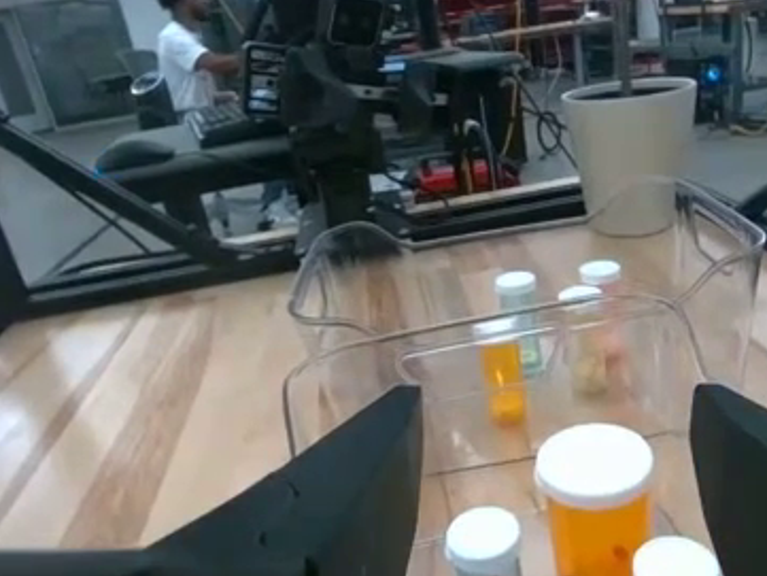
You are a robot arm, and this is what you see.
Operator: The round white cap at <479, 540>: still ahead of the fingertips after they advance 0.061 m in the direction they face? Yes or no?
Robot: yes
Operator: The small medicine bottle at <676, 572>: still ahead of the fingertips after they advance 0.1 m in the direction they face? Yes or no?
Robot: no
Operator: Seen from my wrist camera, is the small medicine bottle at <676, 572> above or below my line, and how far in metres? Reply in plain English.
Robot: A correction of 0.105 m down.
Operator: Alignment to the round white cap at <479, 540>, two components please: lateral and vertical. Report lengths in metres. Reply in plain English.
Robot: 0.010 m to the left and 0.117 m down to line up with the round white cap at <479, 540>.
Operator: Where does the small medicine bottle at <676, 572> sit, left or right, with respect to the gripper? Reply in plain English.
Robot: Confirmed: right.
